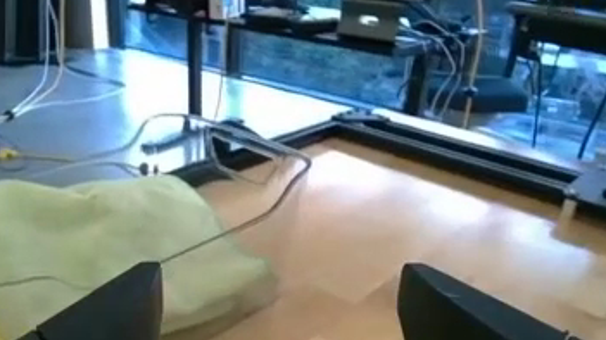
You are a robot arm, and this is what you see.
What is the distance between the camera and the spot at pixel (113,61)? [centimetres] 514.4 cm
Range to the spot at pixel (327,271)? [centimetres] 47.9 cm
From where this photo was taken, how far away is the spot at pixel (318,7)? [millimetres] 2546 mm
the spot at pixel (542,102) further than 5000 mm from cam No
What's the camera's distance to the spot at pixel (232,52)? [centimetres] 448.3 cm
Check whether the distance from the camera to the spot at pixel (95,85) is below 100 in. No
